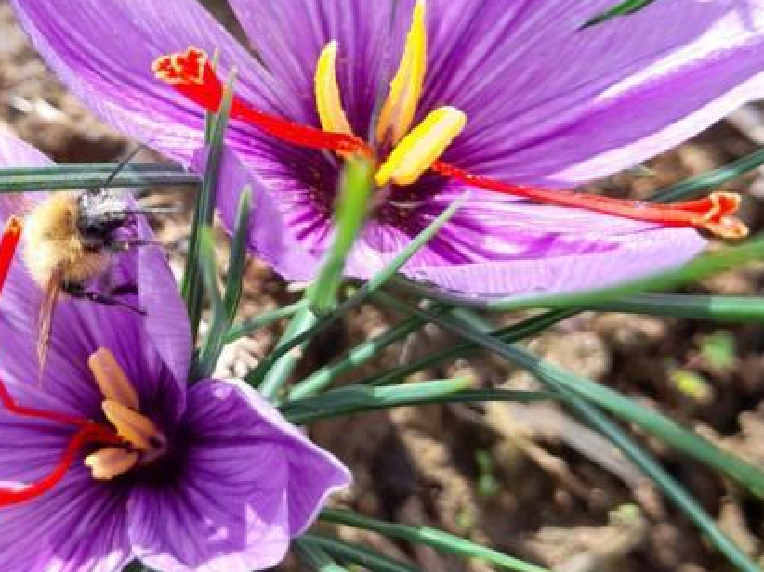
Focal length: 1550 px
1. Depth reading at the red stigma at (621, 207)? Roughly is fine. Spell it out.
Six inches
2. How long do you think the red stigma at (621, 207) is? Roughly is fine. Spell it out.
One inch
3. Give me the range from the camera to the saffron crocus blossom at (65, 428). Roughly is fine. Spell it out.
Six inches
